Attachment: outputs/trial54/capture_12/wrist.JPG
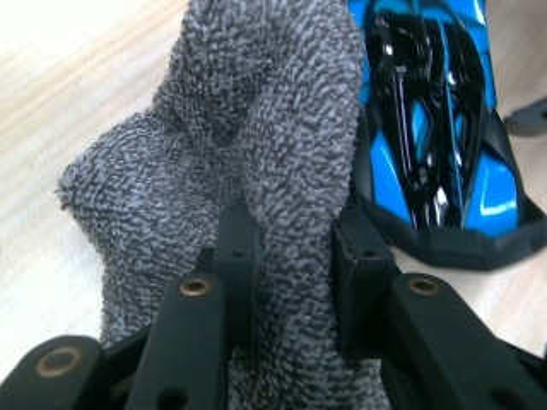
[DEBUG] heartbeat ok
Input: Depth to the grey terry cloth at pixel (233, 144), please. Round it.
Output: about 10cm
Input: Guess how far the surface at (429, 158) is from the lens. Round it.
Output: about 12cm
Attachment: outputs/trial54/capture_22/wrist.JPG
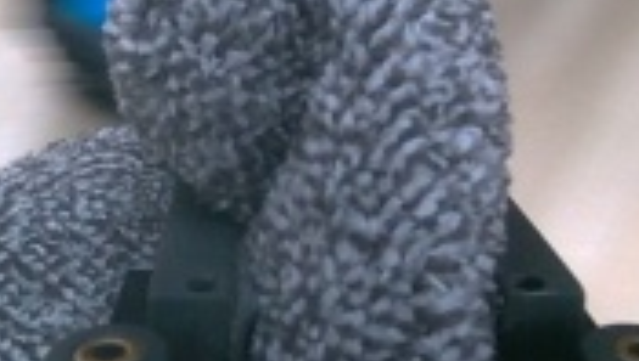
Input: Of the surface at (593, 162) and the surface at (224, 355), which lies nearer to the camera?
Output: the surface at (224, 355)
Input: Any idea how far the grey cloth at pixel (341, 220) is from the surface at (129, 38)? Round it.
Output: about 3cm
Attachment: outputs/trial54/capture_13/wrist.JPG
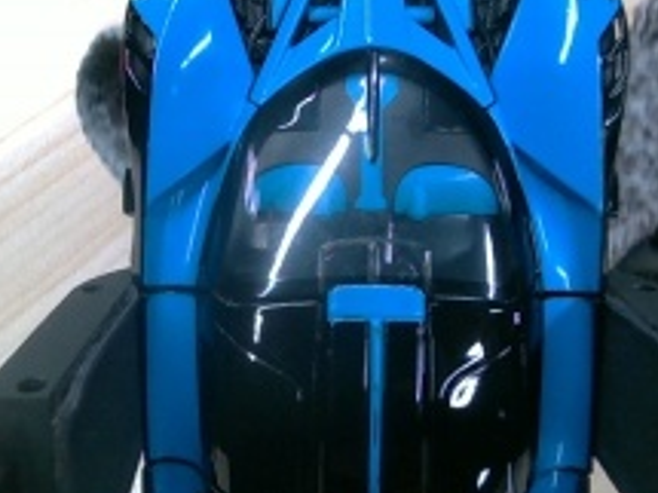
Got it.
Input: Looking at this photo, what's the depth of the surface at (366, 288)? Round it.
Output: about 7cm
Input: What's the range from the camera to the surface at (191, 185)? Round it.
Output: about 8cm
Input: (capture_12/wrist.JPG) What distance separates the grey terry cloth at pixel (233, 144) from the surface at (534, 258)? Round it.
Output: about 14cm
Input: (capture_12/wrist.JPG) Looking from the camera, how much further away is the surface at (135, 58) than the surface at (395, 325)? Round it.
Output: about 8cm
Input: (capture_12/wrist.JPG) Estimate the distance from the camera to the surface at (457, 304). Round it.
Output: about 6cm
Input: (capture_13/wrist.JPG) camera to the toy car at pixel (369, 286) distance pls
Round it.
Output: about 7cm
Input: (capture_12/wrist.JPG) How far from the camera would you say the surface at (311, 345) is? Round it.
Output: about 8cm
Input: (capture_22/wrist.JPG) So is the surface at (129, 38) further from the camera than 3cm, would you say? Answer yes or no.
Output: yes
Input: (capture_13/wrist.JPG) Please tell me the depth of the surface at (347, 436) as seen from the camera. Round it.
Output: about 7cm
